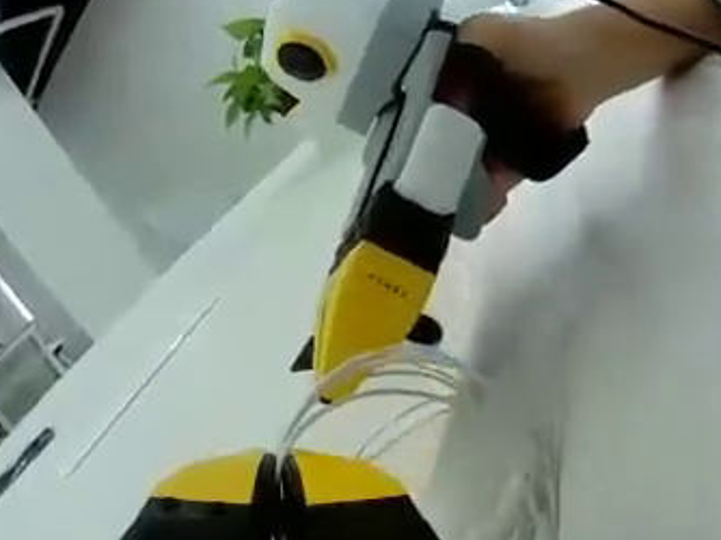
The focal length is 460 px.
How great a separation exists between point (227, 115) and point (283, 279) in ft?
2.12

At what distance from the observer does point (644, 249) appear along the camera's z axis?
184mm

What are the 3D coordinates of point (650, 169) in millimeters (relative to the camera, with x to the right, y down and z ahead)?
(171, -52, 220)

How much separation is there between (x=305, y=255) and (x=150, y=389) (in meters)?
0.22

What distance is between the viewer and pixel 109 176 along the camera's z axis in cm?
331.6

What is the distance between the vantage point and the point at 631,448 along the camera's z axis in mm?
122

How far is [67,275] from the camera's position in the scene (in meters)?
2.23

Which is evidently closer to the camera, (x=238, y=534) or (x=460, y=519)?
(x=238, y=534)

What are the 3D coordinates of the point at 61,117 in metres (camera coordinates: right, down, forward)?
(-2.494, -1.294, 3.102)

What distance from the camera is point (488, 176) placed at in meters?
0.20

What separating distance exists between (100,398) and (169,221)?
3143 millimetres

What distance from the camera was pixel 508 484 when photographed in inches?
5.65

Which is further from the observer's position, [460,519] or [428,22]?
[428,22]

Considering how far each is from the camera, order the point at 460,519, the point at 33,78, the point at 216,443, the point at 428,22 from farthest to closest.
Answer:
the point at 33,78 → the point at 216,443 → the point at 428,22 → the point at 460,519

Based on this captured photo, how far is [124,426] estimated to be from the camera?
1.266ft

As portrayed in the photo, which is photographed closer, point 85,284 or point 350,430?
point 350,430

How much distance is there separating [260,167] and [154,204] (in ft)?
3.61

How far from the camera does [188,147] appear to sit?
2.93m

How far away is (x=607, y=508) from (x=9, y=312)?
5943 mm

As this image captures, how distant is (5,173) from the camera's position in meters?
2.03

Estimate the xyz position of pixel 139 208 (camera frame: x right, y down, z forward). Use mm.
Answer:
(-1803, -498, 3404)

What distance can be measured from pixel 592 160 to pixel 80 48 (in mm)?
3626

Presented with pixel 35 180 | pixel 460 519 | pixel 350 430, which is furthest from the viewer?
pixel 35 180
